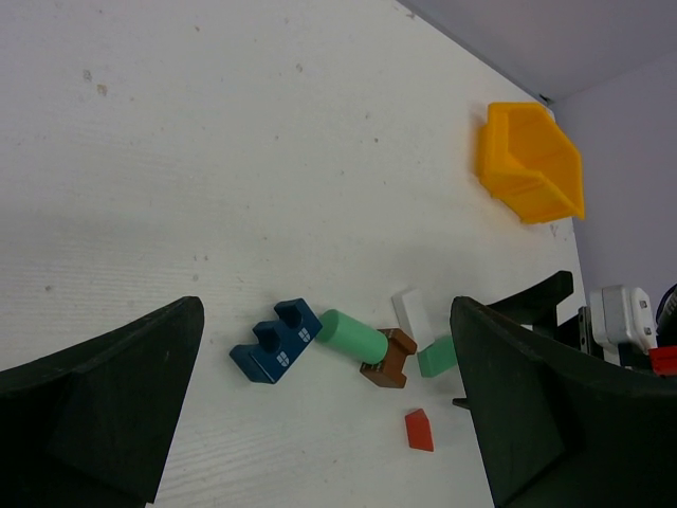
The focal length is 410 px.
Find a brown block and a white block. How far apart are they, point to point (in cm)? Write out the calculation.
Brown block: pixel (386, 375), depth ≈ 35.0 cm
White block: pixel (407, 302), depth ≈ 41.6 cm
Gap across the image ≈ 6.2 cm
Depth gap = 41.6 - 35.0 = 6.6 cm
Straight-line distance = sqrt(gap across the image^2 + depth gap^2) = sqrt(6.2^2 + 6.6^2) = 9.1 cm
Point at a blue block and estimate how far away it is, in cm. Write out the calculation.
Location: (282, 338)
Edges: (245, 374), (310, 309)
Span in pixels = sqrt((310 - 245)^2 + (374 - 309)^2) = 92 px
True span ≈ 6.4 cm
Distance from the camera = focal length * true span / span in pixels = 410 * 6.4 / 92 = 28.5 cm
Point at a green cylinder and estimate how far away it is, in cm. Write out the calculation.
Location: (344, 333)
Edges: (345, 352), (359, 321)
Span in pixels = sqrt((359 - 345)^2 + (352 - 321)^2) = 34 px
True span ≈ 2.7 cm
Distance from the camera = focal length * true span / span in pixels = 410 * 2.7 / 34 = 32.6 cm
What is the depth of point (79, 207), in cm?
24.4
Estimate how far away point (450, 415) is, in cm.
44.0
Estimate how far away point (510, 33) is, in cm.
66.1
